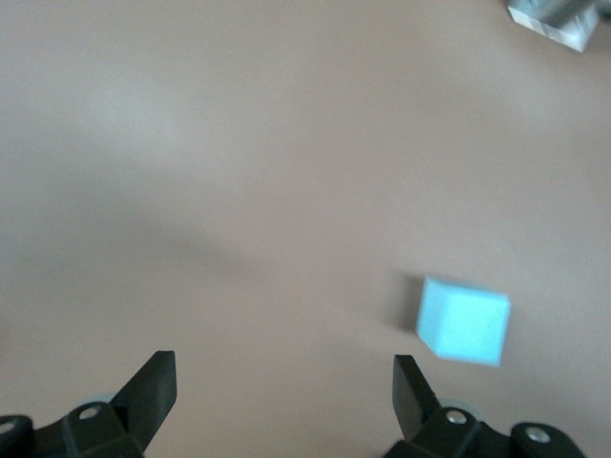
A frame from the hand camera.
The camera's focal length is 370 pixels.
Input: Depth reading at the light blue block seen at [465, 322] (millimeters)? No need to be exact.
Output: 337
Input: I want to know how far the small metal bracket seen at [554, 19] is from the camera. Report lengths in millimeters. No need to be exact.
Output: 366
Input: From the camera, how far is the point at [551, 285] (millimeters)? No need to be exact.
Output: 390
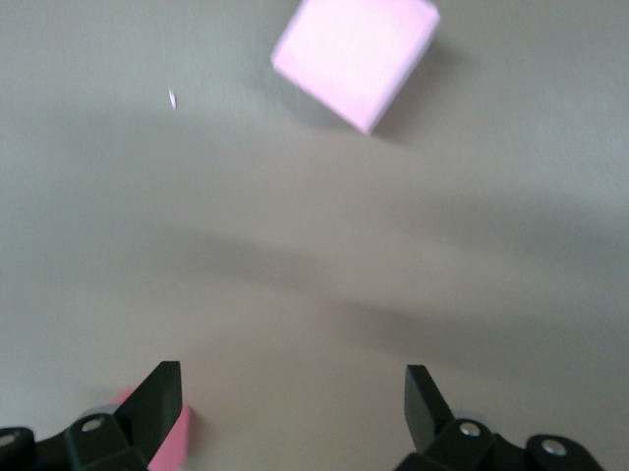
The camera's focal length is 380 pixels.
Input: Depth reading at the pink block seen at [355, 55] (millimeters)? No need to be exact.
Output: 186
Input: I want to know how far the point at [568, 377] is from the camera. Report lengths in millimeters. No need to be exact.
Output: 266
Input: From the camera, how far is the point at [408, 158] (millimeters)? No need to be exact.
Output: 249
